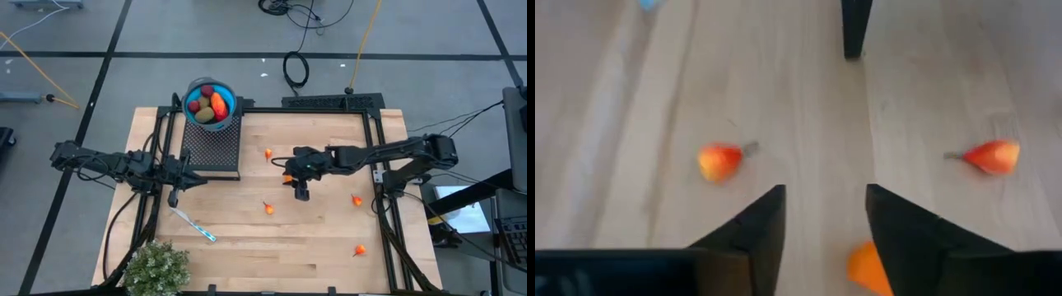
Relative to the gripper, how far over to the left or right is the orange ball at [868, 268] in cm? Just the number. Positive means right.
+3.4
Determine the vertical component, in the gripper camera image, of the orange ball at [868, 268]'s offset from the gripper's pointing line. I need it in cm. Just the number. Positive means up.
-7.9
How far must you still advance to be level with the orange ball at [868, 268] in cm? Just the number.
4.0
